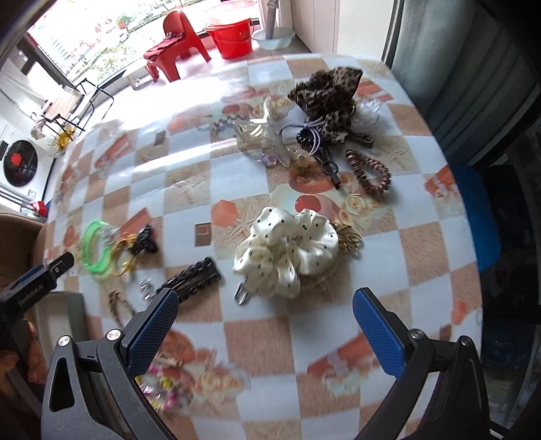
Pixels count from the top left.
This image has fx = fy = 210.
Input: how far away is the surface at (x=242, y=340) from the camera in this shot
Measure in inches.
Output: Roughly 7.4 in.
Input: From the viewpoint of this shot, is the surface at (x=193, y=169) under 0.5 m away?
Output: yes
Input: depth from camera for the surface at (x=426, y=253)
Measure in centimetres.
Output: Estimated at 18.1 cm.
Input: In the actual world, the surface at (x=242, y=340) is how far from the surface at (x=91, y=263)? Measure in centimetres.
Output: 25.8 cm
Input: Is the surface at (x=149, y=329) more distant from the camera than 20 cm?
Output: no
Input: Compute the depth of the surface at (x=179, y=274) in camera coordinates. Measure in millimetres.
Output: The surface at (x=179, y=274) sits about 207 mm away.
